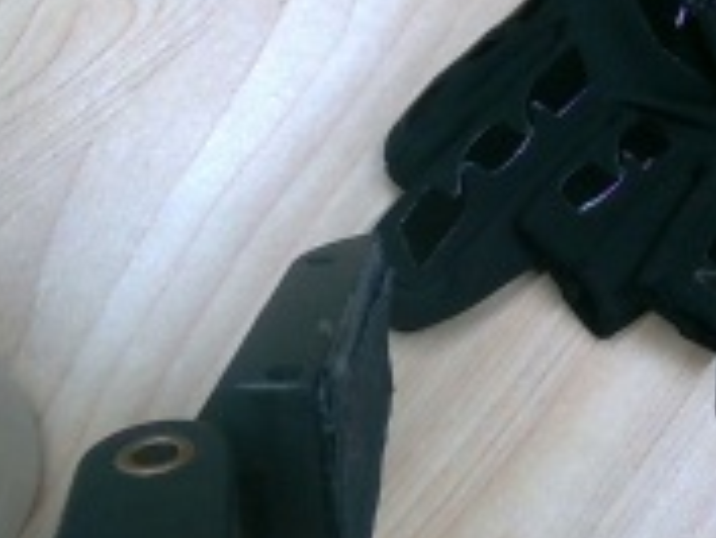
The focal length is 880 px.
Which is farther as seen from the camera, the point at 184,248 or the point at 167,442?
the point at 184,248

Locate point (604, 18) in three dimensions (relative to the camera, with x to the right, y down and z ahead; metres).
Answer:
(0.061, -0.062, 0.214)

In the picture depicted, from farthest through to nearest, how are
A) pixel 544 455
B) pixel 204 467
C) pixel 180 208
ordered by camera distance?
1. pixel 180 208
2. pixel 544 455
3. pixel 204 467

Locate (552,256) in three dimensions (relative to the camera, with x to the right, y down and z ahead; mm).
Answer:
(44, -3, 196)

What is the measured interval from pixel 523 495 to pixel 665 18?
0.123 meters

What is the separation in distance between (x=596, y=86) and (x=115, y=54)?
11.7 cm

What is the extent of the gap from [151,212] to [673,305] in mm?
122

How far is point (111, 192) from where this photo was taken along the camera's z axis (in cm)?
21.5

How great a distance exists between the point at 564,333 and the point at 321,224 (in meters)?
0.063

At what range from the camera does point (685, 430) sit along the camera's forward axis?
0.194 meters

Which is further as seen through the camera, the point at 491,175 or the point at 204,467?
the point at 491,175

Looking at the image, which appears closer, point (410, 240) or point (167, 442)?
point (167, 442)

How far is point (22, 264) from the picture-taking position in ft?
0.686

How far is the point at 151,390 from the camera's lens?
199mm

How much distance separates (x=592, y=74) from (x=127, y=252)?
116 mm

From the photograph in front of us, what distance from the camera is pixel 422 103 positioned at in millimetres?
211

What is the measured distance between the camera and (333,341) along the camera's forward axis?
0.089 meters

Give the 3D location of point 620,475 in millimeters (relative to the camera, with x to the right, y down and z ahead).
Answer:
(60, 47, 191)

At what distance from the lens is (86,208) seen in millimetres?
213

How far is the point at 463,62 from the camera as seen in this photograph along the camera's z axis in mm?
213

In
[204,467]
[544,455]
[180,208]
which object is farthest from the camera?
[180,208]

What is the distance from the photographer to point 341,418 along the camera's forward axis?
0.282 feet

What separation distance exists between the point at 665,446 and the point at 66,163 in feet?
0.504
